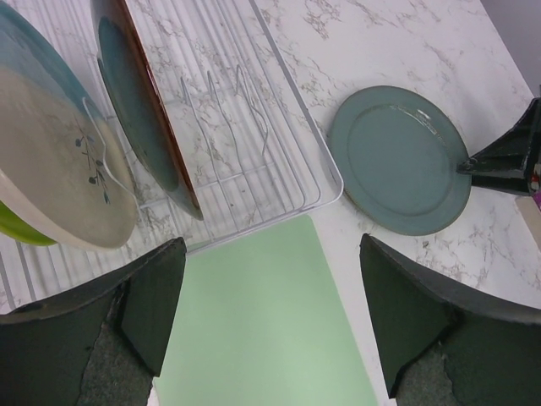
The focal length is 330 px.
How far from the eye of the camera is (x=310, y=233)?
1.344ft

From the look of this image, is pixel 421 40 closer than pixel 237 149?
No

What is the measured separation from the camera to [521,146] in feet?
1.338

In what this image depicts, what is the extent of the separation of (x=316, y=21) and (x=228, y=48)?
15.4 cm

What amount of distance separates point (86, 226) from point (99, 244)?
16 mm

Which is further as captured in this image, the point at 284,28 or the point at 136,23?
the point at 284,28

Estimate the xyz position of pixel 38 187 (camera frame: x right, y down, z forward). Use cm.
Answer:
(-14.8, -1.1, 20.5)

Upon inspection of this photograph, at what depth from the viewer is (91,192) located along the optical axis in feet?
0.896

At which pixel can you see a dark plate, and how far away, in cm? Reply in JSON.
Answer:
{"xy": [140, 110], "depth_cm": 19.7}

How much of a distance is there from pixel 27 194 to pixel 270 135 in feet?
0.957

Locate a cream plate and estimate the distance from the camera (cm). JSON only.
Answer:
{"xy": [68, 168], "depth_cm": 25.6}

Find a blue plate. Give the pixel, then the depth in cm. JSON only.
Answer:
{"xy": [26, 58], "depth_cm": 26.2}

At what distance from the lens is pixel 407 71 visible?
1.732ft

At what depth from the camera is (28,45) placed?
0.886 feet

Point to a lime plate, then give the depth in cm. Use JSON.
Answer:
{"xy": [20, 233], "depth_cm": 26.4}

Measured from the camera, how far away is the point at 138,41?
178mm

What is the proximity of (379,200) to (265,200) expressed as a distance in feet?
0.496

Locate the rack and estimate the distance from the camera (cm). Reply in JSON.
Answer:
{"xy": [246, 144], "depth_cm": 42.1}

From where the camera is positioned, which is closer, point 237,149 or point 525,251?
point 237,149

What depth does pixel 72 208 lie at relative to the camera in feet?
0.767

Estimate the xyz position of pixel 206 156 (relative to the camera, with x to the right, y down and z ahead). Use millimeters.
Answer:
(-84, -58, 403)

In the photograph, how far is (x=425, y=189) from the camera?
460mm
